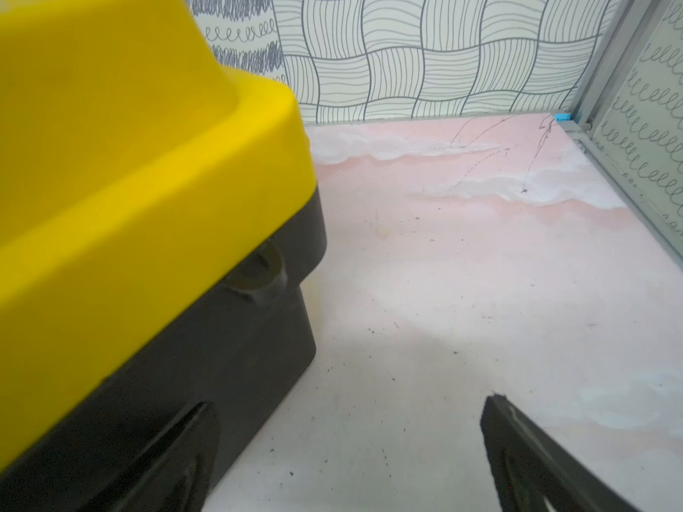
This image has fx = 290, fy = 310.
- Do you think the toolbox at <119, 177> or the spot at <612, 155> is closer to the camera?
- The toolbox at <119, 177>.
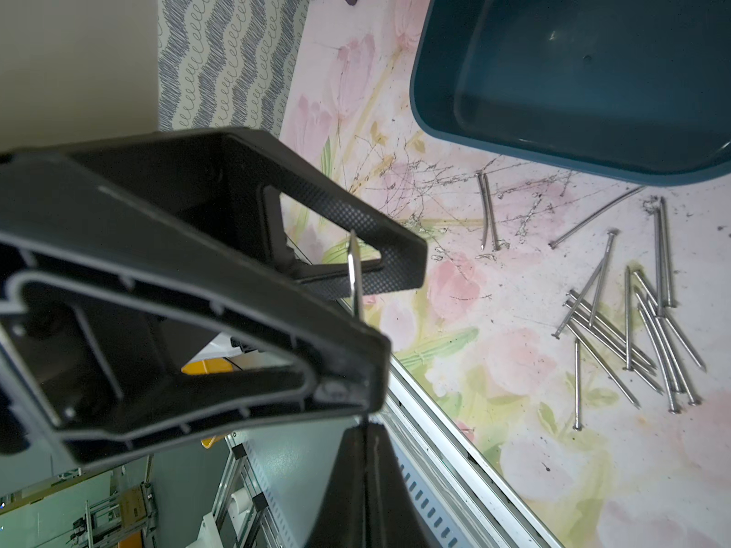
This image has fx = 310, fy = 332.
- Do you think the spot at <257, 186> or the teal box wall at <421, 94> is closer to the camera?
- The spot at <257, 186>.
